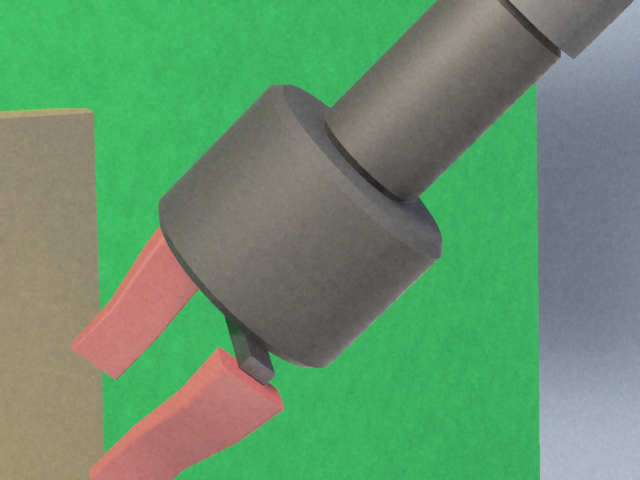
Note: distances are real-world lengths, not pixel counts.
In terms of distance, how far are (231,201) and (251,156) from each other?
16mm

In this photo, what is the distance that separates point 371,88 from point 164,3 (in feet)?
10.009

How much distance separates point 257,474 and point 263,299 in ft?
11.262

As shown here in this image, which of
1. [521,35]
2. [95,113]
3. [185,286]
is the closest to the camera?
[521,35]

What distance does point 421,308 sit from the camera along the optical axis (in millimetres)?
4783

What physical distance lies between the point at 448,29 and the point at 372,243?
0.075 m

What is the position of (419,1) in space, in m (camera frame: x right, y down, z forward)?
(0.244, -0.586, 4.726)

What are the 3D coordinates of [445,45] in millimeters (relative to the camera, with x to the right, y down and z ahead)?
(41, -64, 631)

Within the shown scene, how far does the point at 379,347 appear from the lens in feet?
14.977

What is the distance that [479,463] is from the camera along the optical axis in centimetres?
515.9

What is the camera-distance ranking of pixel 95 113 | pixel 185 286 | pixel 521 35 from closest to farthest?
pixel 521 35 < pixel 185 286 < pixel 95 113

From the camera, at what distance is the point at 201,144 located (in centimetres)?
378.9

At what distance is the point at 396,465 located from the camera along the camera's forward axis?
467.0cm

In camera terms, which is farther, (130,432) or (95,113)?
(95,113)

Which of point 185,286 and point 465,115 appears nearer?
point 465,115

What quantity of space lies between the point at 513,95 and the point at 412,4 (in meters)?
4.085

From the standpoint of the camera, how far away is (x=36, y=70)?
10.767ft

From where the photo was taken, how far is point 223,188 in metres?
0.639

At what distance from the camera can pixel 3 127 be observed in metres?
1.487

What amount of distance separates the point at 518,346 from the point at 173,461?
4.796 metres

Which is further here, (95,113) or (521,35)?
(95,113)

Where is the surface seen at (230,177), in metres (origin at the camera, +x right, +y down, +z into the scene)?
(-0.030, -0.021, 0.639)

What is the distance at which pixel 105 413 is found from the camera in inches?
137.87
